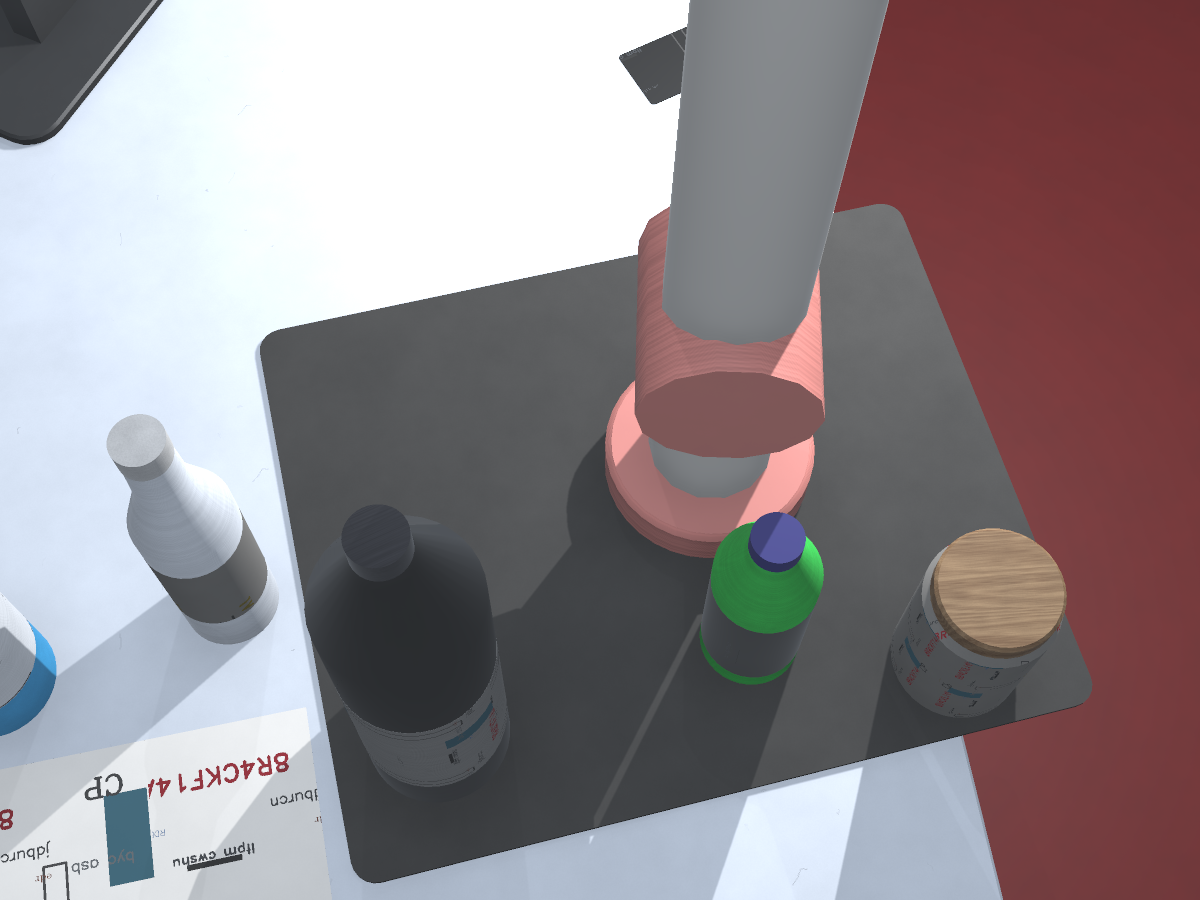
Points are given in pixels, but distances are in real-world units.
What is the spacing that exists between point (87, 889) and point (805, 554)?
1.527 ft

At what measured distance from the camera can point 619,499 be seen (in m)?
0.985

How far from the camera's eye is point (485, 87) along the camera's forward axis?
1160mm

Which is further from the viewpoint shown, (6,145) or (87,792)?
(6,145)

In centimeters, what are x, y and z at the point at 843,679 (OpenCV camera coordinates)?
(15.3, 14.4, 95.4)

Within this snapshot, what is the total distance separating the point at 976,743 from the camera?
162.0cm

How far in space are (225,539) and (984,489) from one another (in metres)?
0.493

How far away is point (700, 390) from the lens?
0.805 meters

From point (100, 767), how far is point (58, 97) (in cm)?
51.4

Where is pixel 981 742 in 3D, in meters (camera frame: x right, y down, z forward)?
(0.406, 0.312, 1.621)

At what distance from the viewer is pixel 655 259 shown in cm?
84.3

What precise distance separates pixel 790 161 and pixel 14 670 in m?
0.549

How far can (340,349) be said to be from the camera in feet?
3.463

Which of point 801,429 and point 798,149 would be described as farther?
point 801,429

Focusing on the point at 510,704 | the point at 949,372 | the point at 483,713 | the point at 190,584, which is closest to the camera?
the point at 483,713

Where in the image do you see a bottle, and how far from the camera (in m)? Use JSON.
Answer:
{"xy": [193, 535], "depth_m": 0.830}

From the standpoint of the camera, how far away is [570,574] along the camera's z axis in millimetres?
984

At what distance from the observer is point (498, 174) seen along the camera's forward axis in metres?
1.125
